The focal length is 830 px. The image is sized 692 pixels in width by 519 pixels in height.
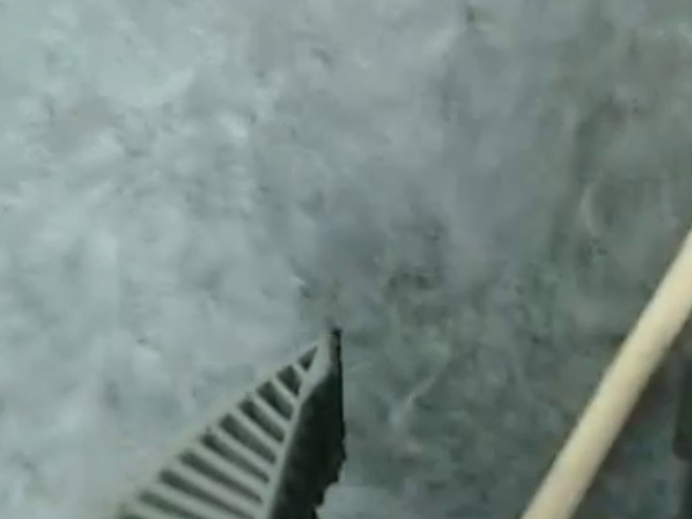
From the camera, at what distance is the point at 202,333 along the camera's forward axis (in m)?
0.15

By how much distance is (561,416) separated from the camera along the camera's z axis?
0.14 m

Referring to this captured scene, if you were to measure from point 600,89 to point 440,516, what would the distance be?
0.08m

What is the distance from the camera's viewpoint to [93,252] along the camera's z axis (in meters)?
0.15

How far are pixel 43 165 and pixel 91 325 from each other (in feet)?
0.10

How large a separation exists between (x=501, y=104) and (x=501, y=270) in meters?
0.03

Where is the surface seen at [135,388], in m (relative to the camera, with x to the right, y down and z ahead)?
(-0.036, 0.022, 0.151)

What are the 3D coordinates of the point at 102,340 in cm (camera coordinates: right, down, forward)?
(-4.3, 1.4, 15.3)

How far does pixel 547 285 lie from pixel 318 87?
53 millimetres

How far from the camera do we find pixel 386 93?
14.6 cm

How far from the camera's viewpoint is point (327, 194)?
0.15 m

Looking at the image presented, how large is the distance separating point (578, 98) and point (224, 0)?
0.218 ft

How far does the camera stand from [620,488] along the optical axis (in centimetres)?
13.5

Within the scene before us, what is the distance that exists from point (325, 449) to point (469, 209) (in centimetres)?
4.9

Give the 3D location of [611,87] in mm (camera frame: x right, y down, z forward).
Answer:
(46, -30, 139)

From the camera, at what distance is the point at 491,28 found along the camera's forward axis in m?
0.14

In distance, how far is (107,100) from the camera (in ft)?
0.51

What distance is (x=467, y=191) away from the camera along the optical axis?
0.14 meters
